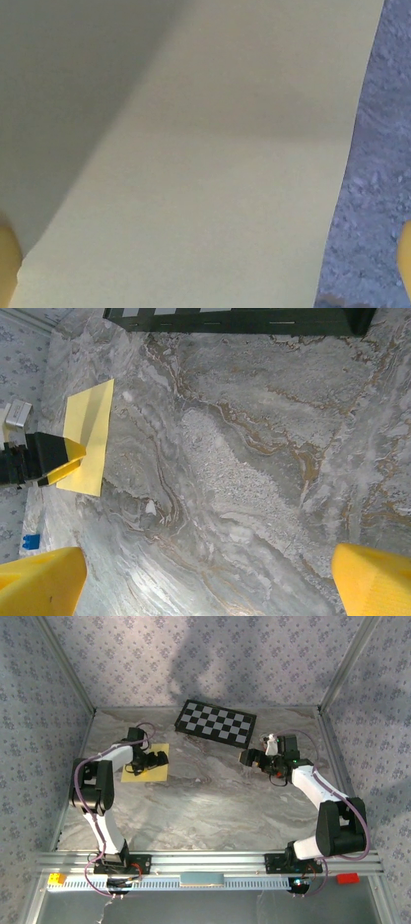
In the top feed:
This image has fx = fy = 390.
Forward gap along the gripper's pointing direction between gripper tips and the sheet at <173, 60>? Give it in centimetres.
2.2
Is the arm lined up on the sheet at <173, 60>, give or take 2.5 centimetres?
No.
